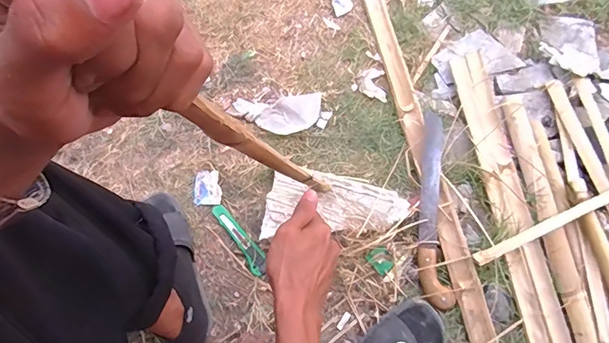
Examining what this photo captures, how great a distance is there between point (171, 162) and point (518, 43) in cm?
70.2

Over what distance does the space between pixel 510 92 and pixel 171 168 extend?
0.640 metres

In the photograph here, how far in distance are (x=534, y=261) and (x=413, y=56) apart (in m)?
0.427

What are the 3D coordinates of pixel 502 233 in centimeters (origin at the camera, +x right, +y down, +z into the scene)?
(31.8, 10.0, 69.2)

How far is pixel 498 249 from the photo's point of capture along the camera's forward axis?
0.648 metres

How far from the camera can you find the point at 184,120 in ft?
2.701

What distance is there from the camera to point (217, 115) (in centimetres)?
22.8

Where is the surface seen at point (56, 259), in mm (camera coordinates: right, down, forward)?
(-247, 88, 429)

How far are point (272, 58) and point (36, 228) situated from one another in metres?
0.560

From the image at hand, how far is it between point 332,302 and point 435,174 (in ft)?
0.896

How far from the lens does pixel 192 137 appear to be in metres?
0.814

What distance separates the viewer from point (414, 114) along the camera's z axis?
2.558 ft

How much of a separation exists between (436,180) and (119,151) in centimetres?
57.7

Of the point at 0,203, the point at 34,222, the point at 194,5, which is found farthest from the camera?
the point at 194,5

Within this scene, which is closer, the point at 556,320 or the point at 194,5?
the point at 556,320

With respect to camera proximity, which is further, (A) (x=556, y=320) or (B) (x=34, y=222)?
(A) (x=556, y=320)

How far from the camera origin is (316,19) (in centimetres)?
88.5

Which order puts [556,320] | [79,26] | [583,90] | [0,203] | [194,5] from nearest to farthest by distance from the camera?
1. [79,26]
2. [0,203]
3. [556,320]
4. [583,90]
5. [194,5]

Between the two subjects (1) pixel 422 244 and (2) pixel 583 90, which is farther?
(2) pixel 583 90

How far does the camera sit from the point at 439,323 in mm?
639

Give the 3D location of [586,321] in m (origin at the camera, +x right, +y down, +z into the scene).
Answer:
(0.424, 0.225, 0.647)

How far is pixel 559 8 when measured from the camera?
84.3 centimetres

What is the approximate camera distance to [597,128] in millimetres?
759
